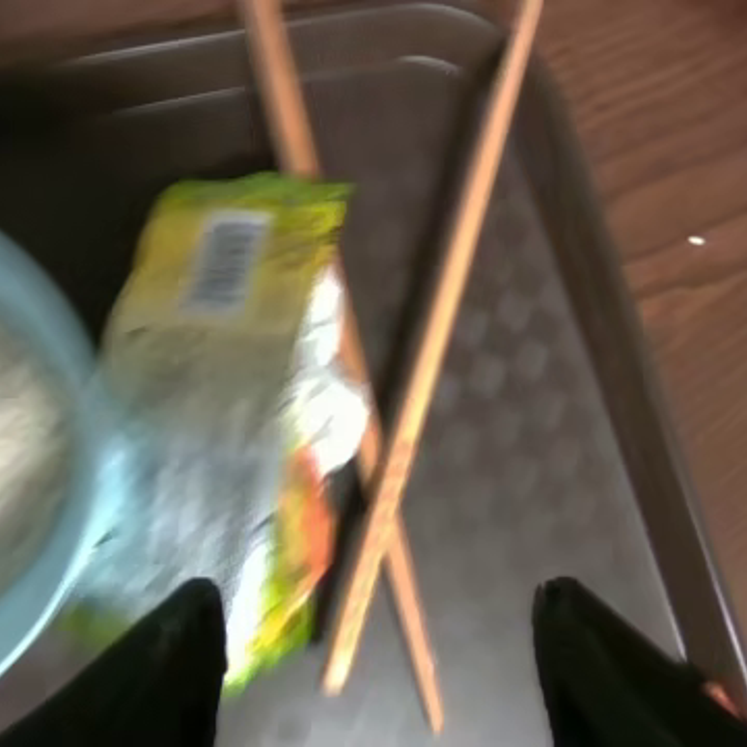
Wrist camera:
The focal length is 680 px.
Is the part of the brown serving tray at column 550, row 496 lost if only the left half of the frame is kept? yes
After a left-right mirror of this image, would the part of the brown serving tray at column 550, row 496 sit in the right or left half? left
